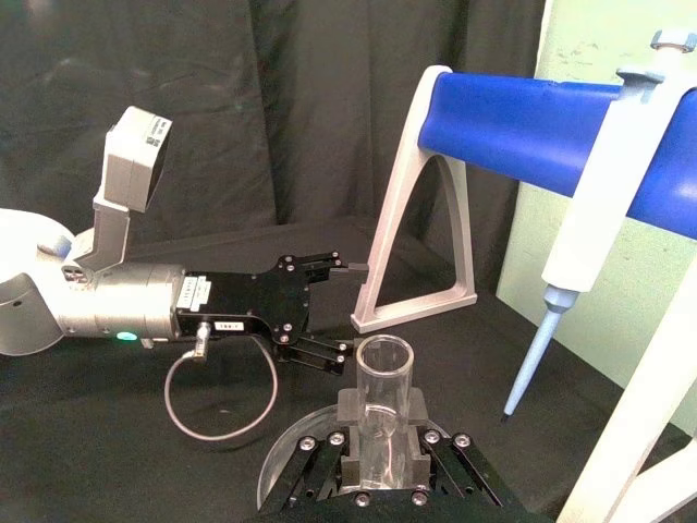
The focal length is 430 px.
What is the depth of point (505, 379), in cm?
42.2
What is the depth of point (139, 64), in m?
0.60
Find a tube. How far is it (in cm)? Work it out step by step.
Pixel: (383, 356)
Endpoints: (359, 411), (408, 411)
Size in pixels = 408 - 359 = 49 px
Real size ≈ 1.6 cm
Distance = focal length × real size / size in pixels = 430 × 1.6 / 49 = 14.0 cm
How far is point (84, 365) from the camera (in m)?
0.43
